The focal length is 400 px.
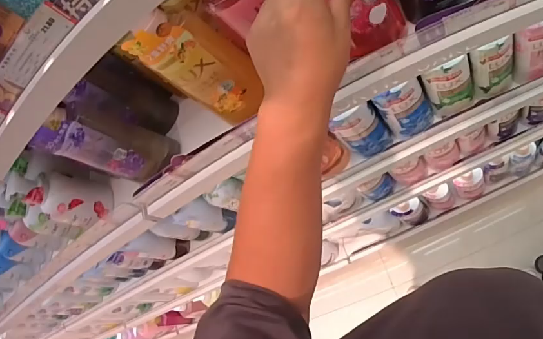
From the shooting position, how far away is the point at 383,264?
55.53 inches

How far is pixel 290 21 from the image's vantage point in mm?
292

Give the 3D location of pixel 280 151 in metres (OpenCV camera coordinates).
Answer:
(0.008, -0.014, 0.327)

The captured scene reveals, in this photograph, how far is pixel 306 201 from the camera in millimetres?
338

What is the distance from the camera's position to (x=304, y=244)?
348 millimetres

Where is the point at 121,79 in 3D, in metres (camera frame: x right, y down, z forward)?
(-0.223, -0.126, 0.532)

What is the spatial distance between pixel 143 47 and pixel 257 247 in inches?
8.79

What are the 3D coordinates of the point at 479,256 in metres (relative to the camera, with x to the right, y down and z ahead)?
(0.712, 0.305, 1.214)

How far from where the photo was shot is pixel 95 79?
0.50m

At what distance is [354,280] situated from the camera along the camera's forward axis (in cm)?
146.6

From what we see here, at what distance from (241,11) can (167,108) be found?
11.41 inches

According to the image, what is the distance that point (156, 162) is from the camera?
0.60m

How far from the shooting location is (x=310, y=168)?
33.0 cm

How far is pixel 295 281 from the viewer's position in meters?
0.35
